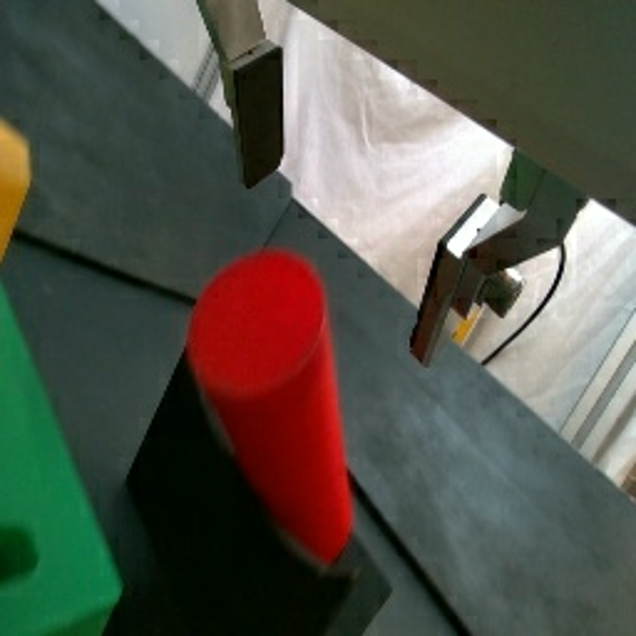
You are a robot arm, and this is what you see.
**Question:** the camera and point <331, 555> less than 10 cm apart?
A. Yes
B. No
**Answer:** B

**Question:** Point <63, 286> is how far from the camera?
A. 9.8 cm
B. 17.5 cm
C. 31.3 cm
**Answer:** C

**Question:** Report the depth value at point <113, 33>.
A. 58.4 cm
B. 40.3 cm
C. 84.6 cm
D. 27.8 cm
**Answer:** B

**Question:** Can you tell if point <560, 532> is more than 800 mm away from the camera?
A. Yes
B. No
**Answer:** B

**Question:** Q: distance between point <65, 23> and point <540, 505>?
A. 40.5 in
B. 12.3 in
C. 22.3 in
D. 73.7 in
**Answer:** C

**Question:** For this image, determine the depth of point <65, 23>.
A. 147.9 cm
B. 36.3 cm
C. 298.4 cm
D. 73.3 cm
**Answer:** B

